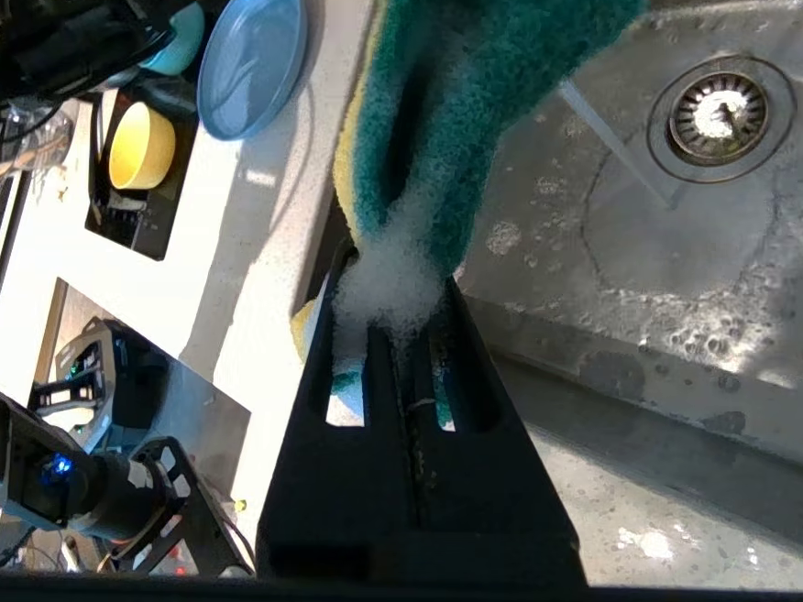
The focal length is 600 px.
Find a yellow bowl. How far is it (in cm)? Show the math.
Position in the image: (138, 158)
Endpoints: (133, 189), (152, 109)
Span in pixels = √((152 − 133)² + (189 − 109)²) = 82 px
True span ≈ 11.0 cm
Depth = focal length × true span ÷ span in pixels = 600 × 11.0 ÷ 82 = 80.5 cm
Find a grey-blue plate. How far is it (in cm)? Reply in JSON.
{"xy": [252, 60], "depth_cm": 72.2}
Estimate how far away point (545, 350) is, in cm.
61.2
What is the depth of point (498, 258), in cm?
66.3
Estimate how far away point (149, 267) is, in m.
0.836
